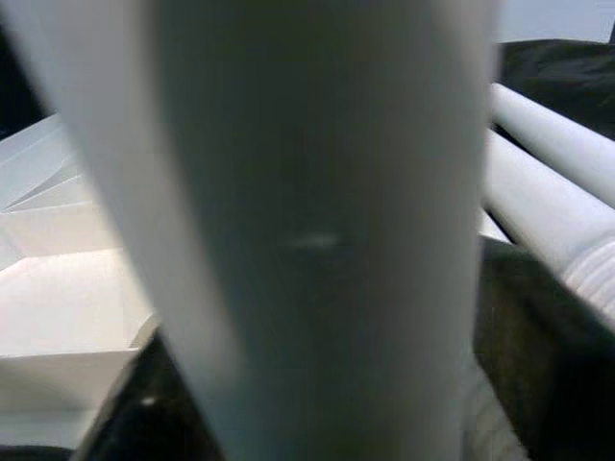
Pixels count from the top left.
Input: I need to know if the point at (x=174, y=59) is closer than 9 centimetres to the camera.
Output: yes
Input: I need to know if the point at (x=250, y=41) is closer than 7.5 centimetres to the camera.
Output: yes
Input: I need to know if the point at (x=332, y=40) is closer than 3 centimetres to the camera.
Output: no
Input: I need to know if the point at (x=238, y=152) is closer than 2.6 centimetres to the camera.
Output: no
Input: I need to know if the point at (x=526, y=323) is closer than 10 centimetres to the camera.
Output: yes
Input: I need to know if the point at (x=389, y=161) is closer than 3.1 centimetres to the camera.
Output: no
